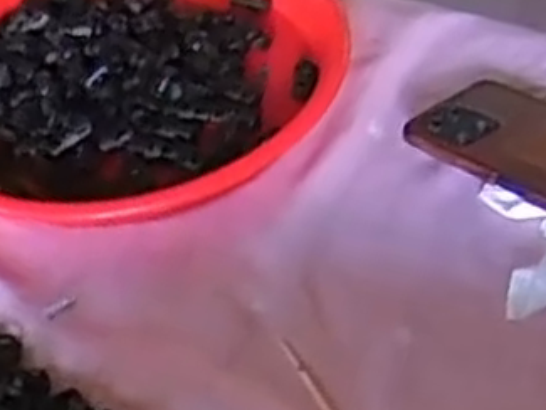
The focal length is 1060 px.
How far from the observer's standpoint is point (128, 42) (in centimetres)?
61.4

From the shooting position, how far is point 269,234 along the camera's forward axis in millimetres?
530

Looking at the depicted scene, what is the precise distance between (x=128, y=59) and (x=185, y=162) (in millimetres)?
81

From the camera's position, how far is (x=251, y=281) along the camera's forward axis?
50.7cm

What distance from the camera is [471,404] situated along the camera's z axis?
45.2cm

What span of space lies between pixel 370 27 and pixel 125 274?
22.4cm

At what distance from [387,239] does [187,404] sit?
135mm

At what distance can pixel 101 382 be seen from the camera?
0.478m

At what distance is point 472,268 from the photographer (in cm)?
51.3

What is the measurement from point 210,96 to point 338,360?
0.642 ft

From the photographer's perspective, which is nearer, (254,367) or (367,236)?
(254,367)

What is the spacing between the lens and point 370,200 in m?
0.547

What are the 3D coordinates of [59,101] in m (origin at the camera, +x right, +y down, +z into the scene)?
(-0.119, -0.058, 0.593)

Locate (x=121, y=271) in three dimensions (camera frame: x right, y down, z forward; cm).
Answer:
(-7.4, 3.3, 52.5)

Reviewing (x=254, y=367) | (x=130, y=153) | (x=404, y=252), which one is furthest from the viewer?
(x=130, y=153)

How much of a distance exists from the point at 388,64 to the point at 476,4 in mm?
1580

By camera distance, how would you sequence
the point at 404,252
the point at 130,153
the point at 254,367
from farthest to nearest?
1. the point at 130,153
2. the point at 404,252
3. the point at 254,367

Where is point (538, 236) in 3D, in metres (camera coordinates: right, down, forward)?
(0.129, 0.015, 0.512)

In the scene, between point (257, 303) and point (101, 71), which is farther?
point (101, 71)

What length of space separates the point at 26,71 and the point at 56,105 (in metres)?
0.029

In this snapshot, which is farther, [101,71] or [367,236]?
[101,71]

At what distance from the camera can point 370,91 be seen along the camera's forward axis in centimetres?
59.4

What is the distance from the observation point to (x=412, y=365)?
46.8 cm
